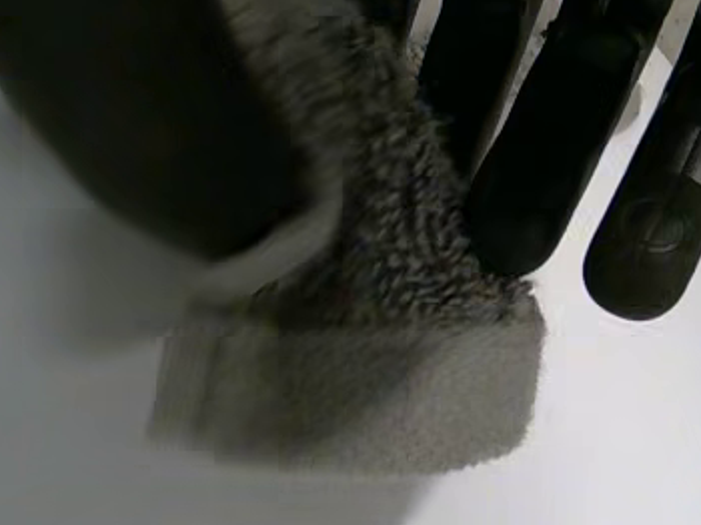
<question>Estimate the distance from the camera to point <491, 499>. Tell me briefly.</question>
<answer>Roughly 16.1 cm from the viewpoint.</answer>
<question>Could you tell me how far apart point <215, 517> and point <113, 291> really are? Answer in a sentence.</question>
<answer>That's roughly 3.9 cm.</answer>
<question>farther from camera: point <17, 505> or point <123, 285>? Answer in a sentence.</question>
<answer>The more distant is point <123, 285>.</answer>
